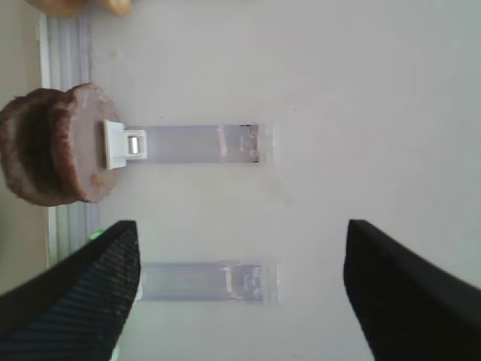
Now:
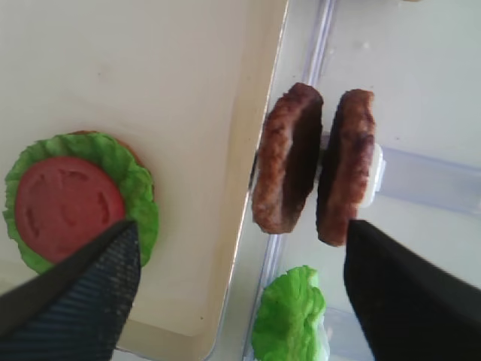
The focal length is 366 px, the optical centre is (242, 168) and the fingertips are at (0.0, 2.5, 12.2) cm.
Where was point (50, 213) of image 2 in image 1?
out of view
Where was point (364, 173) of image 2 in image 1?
[63, 137]
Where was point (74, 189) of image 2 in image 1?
out of view
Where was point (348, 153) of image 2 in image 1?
[52, 126]
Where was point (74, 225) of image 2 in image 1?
out of view
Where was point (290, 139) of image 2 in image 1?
[13, 126]
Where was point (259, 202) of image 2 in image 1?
[8, 179]
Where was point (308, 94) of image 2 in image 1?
[43, 94]
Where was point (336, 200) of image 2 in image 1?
[56, 163]
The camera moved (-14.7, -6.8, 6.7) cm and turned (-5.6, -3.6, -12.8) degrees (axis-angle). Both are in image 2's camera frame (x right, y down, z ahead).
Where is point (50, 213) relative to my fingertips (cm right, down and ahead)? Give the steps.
Same point in image 1: out of view, so can't triangulate
Depth ≈ 27.0 cm
Right of the camera ≈ -14.0 cm
Down from the camera ≈ 3.3 cm
Offset = (right, down, depth) - fingertips = (-14.0, 3.3, 27.0) - (0.0, 2.5, 12.2) = (-14.0, 0.8, 14.8) cm
If I closed now, would that point be between the fingertips? no
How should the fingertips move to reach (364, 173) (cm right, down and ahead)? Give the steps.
Same point in image 1: (63, 137)
Lens distortion: small
Without the rotation = (63, 137) rotated by (5.6, 3.6, 12.8) degrees = (103, 66)
Disparity in x = 103 - 364 = -261 px
Pixels from centre = 103 - 242 = -139 px
Depth = (focal length * move right - pixels from centre * move ahead) / disparity = (366 * (-14.7) - (-139) * 6.7) / (-261) = (-5380.2 - (-931.3)) / (-261) = -4448.9 / (-261) = 17.0 cm
Right of the camera = (x - centre x) * depth / focal length = (364 - 242) * 17.0 / 366 = 5.7 cm
Down from the camera = (y - centre y) * depth / focal length = (173 - 168) * 17.0 / 366 = 0.2 cm
Offset = (right, down, depth) - fingertips = (5.7, 0.2, 17.0) - (0.0, 2.5, 12.2) = (5.7, -2.3, 4.8) cm
If I closed now, would that point be between the fingertips? no
